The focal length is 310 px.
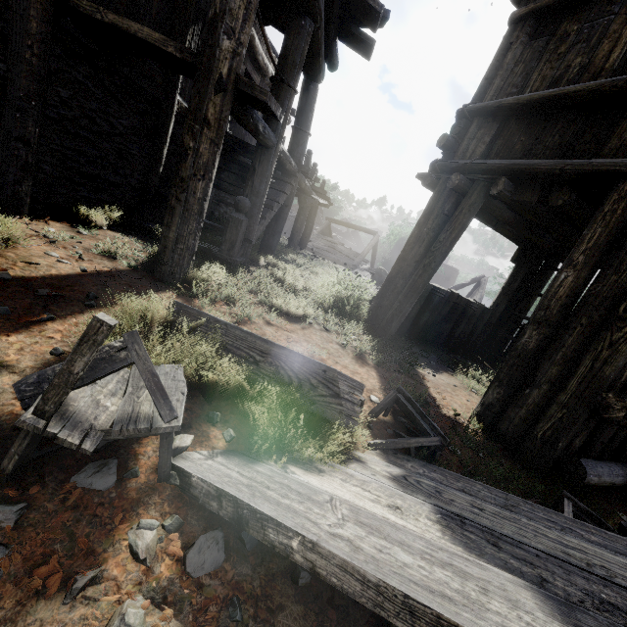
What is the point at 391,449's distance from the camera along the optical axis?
2416 mm

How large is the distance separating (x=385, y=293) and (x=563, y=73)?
3637 mm

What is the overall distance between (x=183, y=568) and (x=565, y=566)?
1.51 meters

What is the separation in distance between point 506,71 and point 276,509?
246 inches

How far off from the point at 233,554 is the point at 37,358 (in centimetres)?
163

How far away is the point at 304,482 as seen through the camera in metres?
1.55

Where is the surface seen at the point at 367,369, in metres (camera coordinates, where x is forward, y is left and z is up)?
(3.83, -0.66, -0.69)

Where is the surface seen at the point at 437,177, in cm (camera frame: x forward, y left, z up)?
(522, -206, 226)

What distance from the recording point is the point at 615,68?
3449 mm

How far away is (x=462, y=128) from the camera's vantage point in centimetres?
503

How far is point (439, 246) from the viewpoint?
190 inches

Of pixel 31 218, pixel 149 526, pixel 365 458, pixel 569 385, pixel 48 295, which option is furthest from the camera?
pixel 31 218

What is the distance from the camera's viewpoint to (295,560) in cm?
112

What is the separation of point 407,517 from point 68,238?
4.73m

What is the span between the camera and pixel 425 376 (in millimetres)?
4461

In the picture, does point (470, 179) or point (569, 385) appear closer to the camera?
point (569, 385)

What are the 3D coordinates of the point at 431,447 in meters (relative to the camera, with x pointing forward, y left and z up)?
(2.43, -0.91, -1.04)

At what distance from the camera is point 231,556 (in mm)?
1301

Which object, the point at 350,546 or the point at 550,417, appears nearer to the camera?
the point at 350,546

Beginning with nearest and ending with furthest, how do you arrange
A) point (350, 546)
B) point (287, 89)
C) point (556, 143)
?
point (350, 546), point (556, 143), point (287, 89)

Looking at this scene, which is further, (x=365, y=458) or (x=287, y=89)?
(x=287, y=89)

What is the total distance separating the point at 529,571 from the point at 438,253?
4.26 metres

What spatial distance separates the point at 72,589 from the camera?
3.37 ft
